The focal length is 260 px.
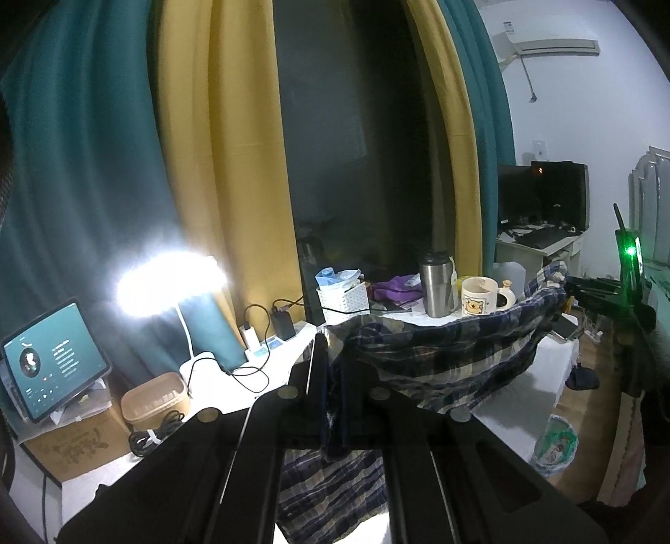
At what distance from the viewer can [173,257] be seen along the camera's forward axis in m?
0.352

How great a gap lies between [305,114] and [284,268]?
1.539 ft

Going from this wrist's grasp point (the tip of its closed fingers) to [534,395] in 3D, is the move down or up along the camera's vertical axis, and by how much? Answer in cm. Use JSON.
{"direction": "down", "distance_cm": 16.9}

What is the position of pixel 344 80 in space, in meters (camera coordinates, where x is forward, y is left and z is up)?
(0.687, -0.037, 0.666)

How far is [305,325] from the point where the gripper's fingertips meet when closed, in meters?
0.554

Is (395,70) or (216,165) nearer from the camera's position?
(216,165)

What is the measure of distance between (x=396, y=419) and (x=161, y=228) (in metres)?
0.436

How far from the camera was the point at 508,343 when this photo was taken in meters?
0.164

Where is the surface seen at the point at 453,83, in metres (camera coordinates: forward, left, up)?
(0.631, -0.413, 0.667)

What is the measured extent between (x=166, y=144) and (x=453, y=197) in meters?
0.876

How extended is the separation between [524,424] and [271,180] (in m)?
0.648

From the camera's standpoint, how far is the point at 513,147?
1.142 meters

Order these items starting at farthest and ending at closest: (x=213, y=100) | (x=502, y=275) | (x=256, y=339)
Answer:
(x=502, y=275), (x=256, y=339), (x=213, y=100)

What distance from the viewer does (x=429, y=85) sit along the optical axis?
0.705 metres

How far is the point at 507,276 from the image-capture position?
102.3cm

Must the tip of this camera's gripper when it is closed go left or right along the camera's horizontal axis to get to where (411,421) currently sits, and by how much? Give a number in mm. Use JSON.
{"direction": "right", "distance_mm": 22}

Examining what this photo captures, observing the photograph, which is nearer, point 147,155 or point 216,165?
point 147,155

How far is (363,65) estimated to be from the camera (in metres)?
0.695

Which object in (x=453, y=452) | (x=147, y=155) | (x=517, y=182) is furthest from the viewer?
(x=517, y=182)

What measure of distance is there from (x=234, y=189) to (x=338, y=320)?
393 millimetres

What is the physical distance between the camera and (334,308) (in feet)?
2.049

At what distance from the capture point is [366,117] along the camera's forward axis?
75.4cm

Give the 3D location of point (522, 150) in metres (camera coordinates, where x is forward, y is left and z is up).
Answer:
(1.375, -1.419, 0.948)

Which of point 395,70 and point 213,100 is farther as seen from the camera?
point 395,70

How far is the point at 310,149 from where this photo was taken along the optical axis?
68.2 cm

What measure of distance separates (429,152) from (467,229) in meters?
0.310

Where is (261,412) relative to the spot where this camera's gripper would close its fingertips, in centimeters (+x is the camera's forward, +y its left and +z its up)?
(-6.5, 2.1, -0.5)
